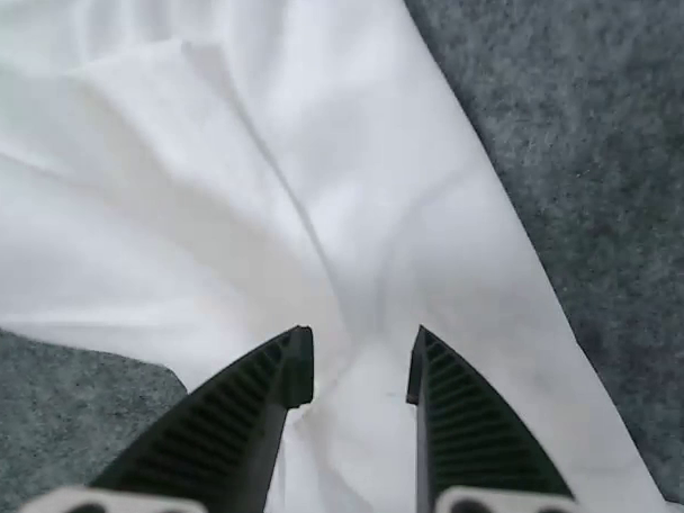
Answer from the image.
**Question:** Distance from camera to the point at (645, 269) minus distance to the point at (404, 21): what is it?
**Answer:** 2.9 cm behind.

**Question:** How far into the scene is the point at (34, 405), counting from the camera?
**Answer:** 17.6 cm, roughly.

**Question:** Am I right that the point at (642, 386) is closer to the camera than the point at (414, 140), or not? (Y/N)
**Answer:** N

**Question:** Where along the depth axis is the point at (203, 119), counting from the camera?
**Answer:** I'd estimate 14.8 cm.

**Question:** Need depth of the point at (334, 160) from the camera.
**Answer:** Close to 15.4 cm.

